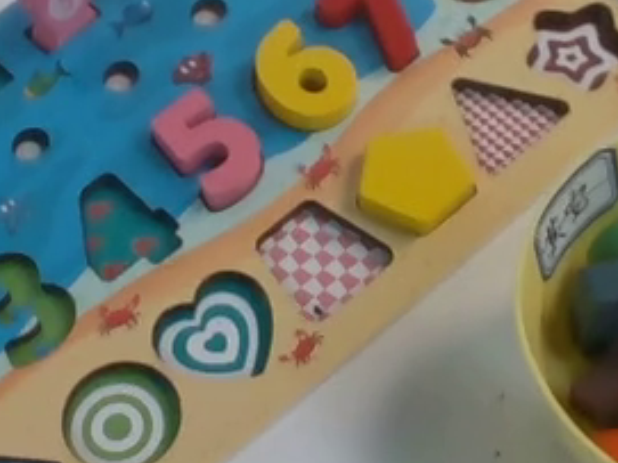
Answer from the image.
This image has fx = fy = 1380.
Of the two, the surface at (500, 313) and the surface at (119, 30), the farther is the surface at (119, 30).
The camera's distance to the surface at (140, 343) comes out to 16 inches.
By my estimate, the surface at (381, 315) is 16 inches from the camera.
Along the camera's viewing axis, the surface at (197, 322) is 16 inches out.
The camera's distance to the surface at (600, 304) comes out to 15 inches.
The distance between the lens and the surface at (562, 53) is 18 inches.
